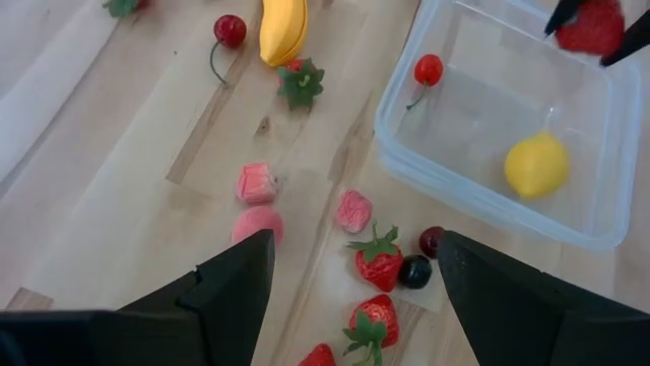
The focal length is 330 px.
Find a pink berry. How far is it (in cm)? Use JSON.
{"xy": [355, 206], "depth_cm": 23.2}
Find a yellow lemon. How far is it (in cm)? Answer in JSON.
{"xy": [538, 161], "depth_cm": 24.0}
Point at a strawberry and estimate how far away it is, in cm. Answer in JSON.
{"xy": [380, 258], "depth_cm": 21.4}
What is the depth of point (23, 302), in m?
0.20
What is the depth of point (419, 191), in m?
0.26
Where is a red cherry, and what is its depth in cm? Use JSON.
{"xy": [430, 237], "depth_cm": 23.4}
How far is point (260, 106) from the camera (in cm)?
26.5
